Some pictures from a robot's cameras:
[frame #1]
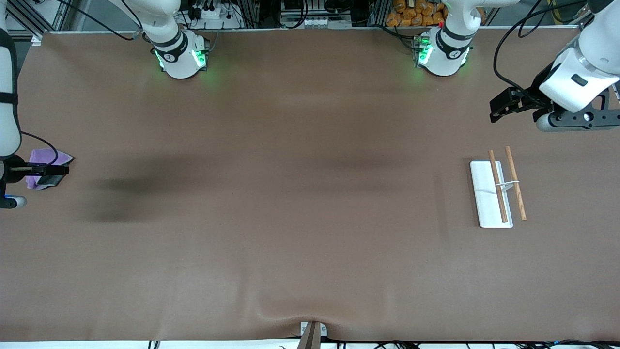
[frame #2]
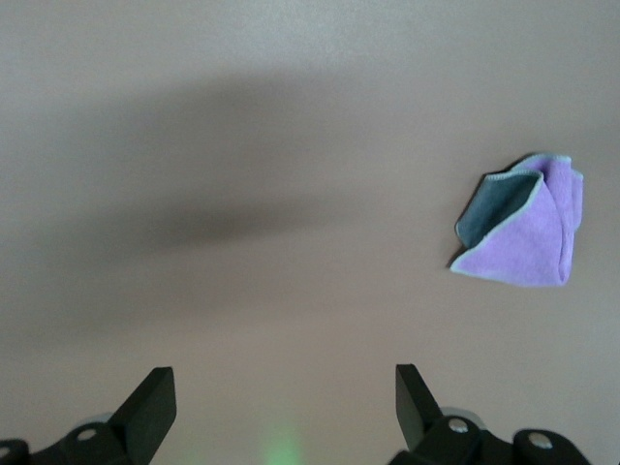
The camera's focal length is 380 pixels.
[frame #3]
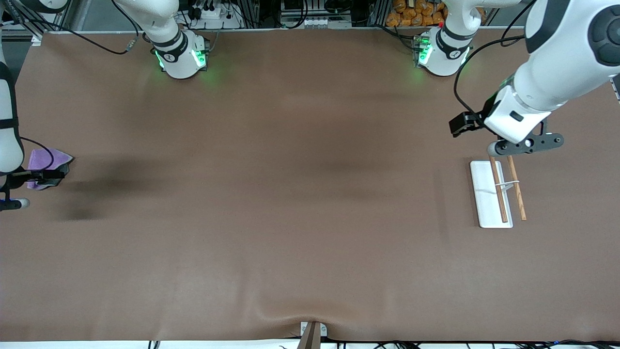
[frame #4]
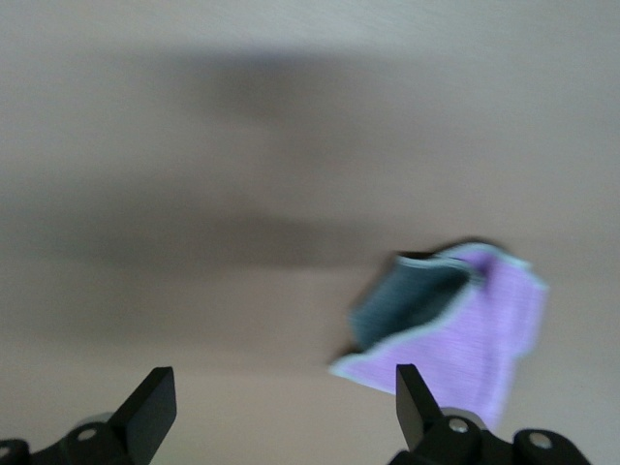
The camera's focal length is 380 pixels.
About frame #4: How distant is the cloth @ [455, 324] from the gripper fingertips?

~128 mm

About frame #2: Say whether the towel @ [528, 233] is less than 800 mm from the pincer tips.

yes

